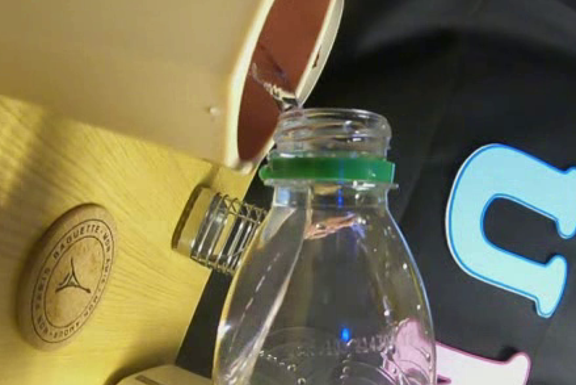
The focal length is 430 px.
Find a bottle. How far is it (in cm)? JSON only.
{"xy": [323, 338], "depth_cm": 9.4}
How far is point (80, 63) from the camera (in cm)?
6.0
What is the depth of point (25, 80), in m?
0.067
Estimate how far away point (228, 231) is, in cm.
40.2
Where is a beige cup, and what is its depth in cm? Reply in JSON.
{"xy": [113, 5], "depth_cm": 5.1}
